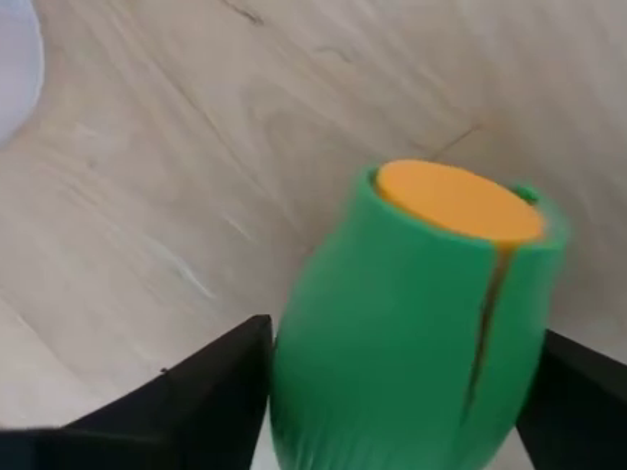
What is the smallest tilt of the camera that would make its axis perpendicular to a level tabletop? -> 26°.
